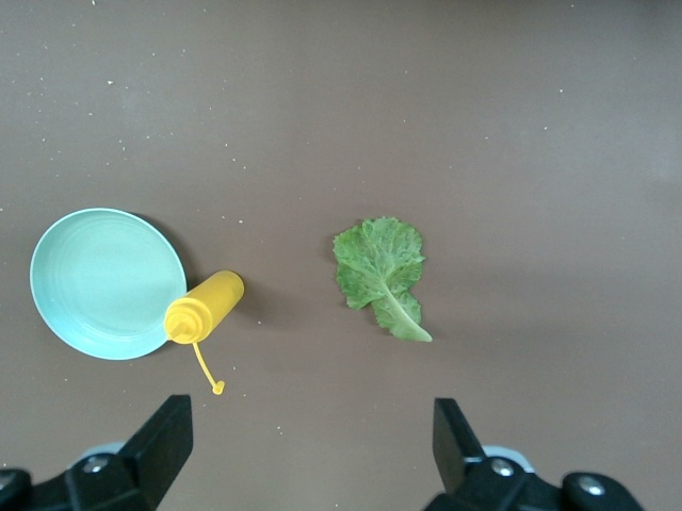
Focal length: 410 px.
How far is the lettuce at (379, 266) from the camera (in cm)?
52.9
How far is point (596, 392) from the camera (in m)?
0.563
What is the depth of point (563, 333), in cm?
54.8
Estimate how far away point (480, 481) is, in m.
0.099
